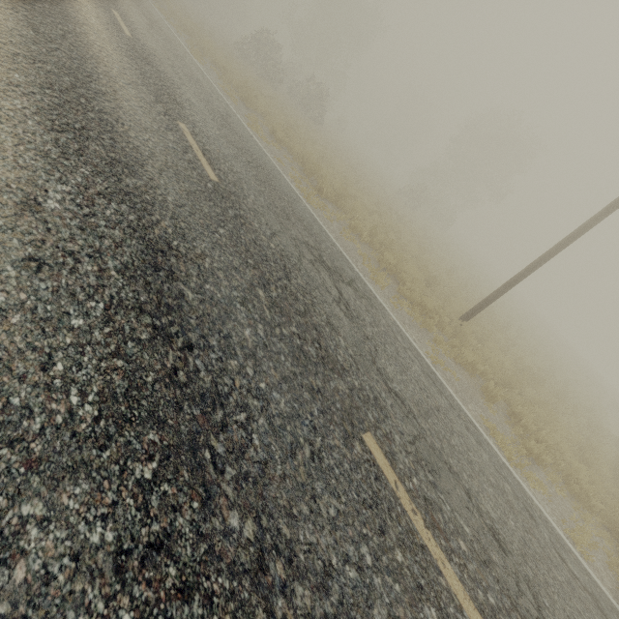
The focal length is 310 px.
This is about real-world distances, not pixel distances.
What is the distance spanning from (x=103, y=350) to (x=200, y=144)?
5.85 meters

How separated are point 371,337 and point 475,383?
4487 mm

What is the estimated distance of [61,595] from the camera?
1.54 metres

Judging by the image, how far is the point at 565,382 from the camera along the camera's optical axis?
54.3 ft

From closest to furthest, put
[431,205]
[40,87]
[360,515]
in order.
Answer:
[360,515], [40,87], [431,205]

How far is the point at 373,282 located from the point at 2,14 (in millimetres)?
8965

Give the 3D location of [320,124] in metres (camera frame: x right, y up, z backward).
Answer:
(1.03, 17.21, -28.75)

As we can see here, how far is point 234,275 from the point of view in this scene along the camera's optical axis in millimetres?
4215

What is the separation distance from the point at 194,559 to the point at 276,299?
3036 millimetres

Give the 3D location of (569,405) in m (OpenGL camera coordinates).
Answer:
(10.99, -4.07, -13.10)

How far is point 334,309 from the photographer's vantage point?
5406 millimetres

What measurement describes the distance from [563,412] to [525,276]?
6.19 metres

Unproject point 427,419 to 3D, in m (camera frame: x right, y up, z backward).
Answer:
(1.86, -1.73, -4.87)

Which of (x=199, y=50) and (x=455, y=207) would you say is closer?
(x=199, y=50)

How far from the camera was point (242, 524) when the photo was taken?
2.22 m

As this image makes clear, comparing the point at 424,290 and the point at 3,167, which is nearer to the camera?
the point at 3,167

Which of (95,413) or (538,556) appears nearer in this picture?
(95,413)

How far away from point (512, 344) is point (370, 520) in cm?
1502

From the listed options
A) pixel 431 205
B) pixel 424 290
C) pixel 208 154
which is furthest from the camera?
pixel 431 205

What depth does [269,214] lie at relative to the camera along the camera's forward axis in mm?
6527

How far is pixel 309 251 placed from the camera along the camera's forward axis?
21.4 ft

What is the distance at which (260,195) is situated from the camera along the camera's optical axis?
6.96 m

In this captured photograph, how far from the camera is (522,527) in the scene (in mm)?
4504
